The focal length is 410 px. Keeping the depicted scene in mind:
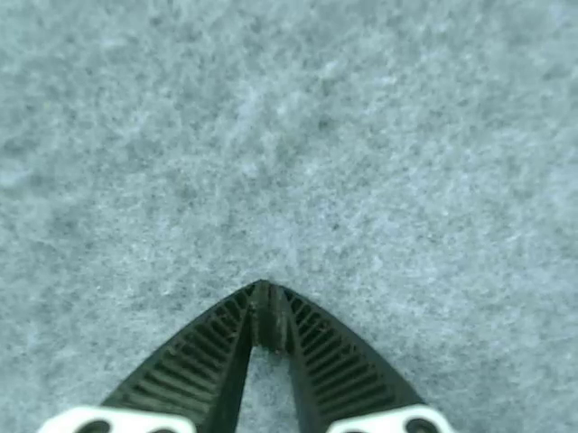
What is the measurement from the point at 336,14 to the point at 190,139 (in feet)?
0.152

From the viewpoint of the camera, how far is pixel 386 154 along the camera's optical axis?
0.336 ft

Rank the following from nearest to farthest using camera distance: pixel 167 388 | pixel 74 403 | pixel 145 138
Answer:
pixel 167 388 → pixel 145 138 → pixel 74 403

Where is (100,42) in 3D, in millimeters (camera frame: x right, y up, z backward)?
(-48, 43, -100)

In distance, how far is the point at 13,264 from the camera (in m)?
0.116

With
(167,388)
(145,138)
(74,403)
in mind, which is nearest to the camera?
(167,388)

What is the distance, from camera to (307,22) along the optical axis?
9.5cm

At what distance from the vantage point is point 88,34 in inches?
3.91

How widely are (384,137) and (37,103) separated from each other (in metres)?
0.088

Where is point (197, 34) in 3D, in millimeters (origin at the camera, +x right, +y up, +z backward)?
(-24, 44, -98)

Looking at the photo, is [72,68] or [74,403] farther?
[74,403]

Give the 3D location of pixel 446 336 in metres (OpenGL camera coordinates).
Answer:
(0.041, -0.033, -0.113)

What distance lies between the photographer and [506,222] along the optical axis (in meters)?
0.105

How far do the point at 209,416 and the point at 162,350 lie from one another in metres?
0.022

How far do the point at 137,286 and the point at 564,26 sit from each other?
0.126 meters

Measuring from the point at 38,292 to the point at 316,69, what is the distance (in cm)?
10.0

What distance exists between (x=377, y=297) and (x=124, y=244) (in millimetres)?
71

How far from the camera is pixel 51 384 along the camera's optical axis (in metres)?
0.125

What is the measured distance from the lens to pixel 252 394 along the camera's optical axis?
0.120 m

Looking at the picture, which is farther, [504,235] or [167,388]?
[504,235]

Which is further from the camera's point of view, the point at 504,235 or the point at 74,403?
the point at 74,403

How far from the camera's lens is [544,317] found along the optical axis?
0.359ft

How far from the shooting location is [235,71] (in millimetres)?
99
